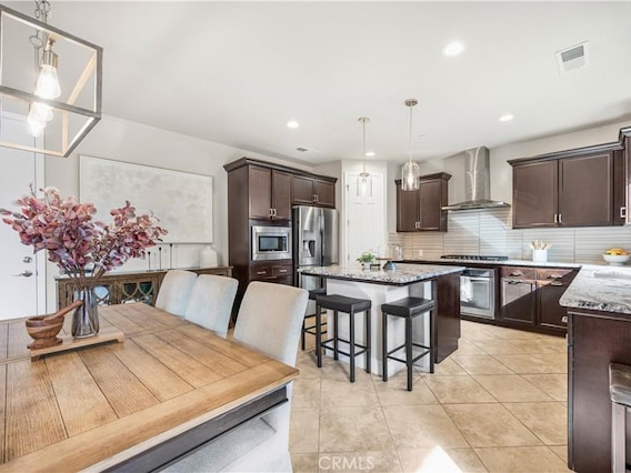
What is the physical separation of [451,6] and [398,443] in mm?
2707

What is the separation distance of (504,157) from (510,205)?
785mm

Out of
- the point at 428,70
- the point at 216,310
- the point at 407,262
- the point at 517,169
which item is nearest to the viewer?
the point at 216,310

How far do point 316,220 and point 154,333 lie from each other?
3437 millimetres

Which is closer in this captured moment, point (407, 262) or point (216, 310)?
point (216, 310)

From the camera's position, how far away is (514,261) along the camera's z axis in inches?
155

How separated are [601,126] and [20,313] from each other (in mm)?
6872

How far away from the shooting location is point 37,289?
307 cm

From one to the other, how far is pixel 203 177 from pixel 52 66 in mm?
2884

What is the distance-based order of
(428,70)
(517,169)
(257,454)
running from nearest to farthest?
1. (257,454)
2. (428,70)
3. (517,169)

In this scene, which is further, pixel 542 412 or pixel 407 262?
pixel 407 262

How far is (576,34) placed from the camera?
196 cm

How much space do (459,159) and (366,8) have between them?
3.77m

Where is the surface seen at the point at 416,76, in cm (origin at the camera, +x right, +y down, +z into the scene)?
(89, -141, 251)

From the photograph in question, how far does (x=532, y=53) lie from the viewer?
2.17 meters

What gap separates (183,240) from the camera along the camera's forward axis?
4.05m

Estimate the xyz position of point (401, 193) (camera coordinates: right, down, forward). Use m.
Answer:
(1.63, -0.80, 5.40)

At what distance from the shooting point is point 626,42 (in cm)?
201

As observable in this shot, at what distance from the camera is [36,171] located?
3.09 meters

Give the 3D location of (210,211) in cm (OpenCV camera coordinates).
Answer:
(-150, -36, 431)

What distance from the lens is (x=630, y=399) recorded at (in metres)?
1.09

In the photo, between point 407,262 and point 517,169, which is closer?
point 517,169

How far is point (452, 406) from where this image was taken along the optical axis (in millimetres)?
2102
